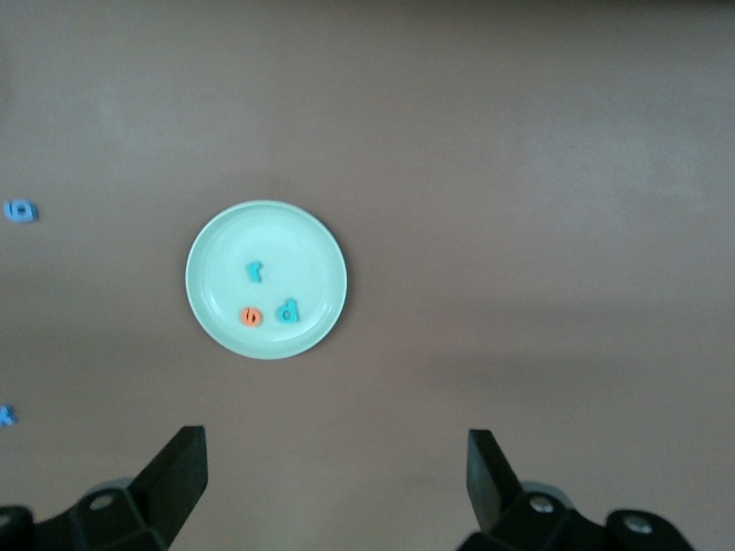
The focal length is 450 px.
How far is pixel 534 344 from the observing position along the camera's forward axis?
600mm

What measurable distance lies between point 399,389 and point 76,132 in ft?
1.711

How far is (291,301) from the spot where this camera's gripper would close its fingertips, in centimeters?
42.1

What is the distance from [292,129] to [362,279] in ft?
0.677

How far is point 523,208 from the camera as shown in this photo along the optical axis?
0.569 m

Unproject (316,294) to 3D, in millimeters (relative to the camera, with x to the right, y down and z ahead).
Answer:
(-70, 22, 574)

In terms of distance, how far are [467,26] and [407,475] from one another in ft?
1.950

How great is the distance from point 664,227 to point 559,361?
8.73 inches

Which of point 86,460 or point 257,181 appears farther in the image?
point 86,460

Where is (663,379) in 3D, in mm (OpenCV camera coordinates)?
(409, 143, 614)

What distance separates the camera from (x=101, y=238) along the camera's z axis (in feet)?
1.837

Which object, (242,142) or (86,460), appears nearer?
(242,142)

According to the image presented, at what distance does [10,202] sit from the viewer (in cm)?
54.8

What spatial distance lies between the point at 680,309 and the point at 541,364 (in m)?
0.202

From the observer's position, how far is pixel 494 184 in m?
0.563

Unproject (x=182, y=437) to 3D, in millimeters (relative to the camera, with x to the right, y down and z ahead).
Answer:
(-59, 50, 138)

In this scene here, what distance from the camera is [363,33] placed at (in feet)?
1.732

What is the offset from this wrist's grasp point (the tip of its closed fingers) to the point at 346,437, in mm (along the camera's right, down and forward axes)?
(-23, 163, 451)

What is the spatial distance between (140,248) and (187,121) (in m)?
0.171

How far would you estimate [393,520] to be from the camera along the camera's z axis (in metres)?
0.639

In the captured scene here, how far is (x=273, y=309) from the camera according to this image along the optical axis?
0.577m

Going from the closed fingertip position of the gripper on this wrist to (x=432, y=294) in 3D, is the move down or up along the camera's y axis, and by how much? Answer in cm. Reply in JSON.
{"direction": "up", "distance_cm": 3.7}

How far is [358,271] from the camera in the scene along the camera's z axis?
576 mm

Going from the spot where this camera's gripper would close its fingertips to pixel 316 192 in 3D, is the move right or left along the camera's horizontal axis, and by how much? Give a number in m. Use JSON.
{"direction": "left", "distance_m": 0.057}

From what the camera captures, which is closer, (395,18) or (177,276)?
(395,18)
